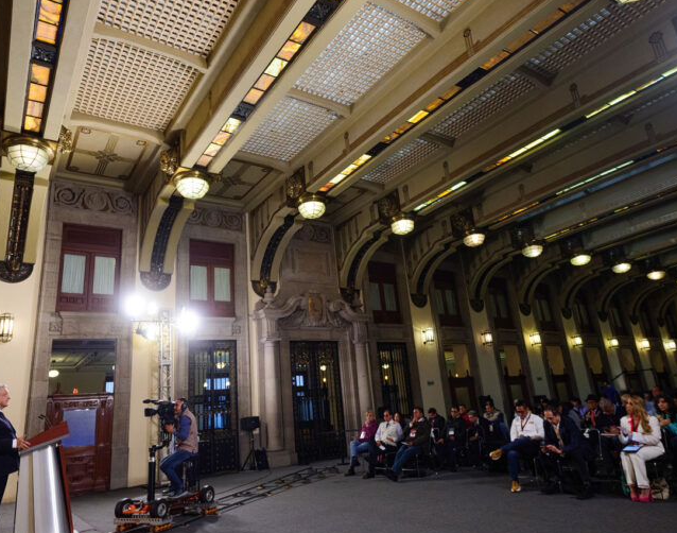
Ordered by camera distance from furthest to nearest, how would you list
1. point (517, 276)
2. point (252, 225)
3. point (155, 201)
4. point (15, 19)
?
1. point (517, 276)
2. point (252, 225)
3. point (155, 201)
4. point (15, 19)

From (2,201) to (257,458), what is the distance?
23.3 feet

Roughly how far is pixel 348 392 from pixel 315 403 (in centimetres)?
96

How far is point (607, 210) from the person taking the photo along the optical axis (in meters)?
12.6

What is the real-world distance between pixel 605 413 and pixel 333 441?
609cm

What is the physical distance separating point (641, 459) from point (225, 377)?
26.4 ft

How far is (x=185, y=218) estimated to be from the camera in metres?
9.79

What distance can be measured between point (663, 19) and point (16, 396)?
12182 millimetres

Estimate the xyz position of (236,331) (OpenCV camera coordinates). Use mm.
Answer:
(-2480, 1575, 11047)

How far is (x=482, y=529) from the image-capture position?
471 cm

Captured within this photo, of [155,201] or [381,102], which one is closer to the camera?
[381,102]

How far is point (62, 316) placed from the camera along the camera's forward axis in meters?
8.97

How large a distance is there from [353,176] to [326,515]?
6160 mm

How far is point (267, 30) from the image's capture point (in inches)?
211

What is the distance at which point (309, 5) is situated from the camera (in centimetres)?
497

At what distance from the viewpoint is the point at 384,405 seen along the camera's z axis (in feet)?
42.7

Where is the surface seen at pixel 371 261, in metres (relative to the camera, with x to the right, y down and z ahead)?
(1.01, -0.15, 14.29)

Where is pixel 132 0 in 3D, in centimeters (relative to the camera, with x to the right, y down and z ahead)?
(-247, -318, 541)

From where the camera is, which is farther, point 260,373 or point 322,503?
point 260,373

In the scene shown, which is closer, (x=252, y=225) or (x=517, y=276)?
(x=252, y=225)

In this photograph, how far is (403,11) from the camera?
6.10 meters

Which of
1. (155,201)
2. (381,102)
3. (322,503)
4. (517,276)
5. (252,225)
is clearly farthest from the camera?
(517,276)

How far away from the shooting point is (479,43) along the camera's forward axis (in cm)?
611
